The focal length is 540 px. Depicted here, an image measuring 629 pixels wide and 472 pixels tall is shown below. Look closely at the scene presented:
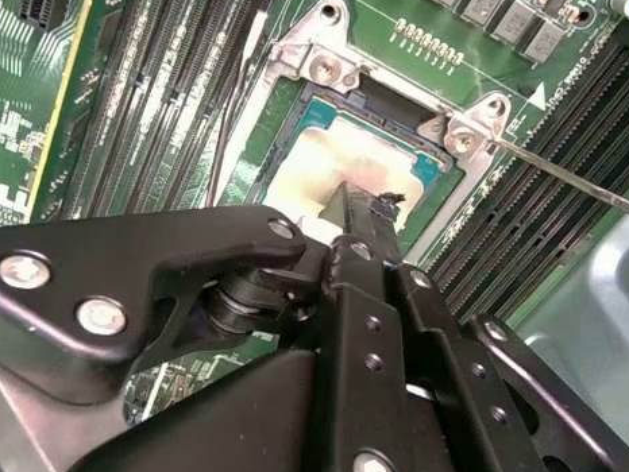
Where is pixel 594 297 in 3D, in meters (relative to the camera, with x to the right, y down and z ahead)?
(0.096, 0.021, 0.180)

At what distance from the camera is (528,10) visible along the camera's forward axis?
139 millimetres

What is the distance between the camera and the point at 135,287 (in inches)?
2.98

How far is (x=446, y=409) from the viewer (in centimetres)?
8.7

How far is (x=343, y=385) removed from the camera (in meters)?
0.07

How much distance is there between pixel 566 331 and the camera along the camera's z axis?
18.5cm

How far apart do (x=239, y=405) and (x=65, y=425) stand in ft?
0.07

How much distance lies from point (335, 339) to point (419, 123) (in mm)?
95

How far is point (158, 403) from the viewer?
0.22 m

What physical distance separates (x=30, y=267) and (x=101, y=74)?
95 millimetres

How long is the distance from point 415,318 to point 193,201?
9.1 cm

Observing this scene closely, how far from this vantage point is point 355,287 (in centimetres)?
10.1

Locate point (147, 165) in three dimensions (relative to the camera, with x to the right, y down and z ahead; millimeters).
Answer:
(-51, -22, 165)

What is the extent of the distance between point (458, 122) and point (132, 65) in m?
0.09

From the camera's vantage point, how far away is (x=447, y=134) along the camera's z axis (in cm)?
15.6

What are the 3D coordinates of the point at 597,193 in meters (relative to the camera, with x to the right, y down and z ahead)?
(0.063, -0.009, 0.118)

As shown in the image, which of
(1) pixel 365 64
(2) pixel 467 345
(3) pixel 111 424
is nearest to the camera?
(3) pixel 111 424

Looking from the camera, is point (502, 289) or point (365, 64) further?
point (502, 289)

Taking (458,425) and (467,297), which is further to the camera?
(467,297)

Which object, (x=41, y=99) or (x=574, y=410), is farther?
(x=41, y=99)

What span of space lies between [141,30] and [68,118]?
0.103ft

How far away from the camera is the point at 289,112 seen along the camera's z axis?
0.16 metres

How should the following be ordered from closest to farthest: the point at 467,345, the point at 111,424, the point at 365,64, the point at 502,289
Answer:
the point at 111,424 → the point at 467,345 → the point at 365,64 → the point at 502,289
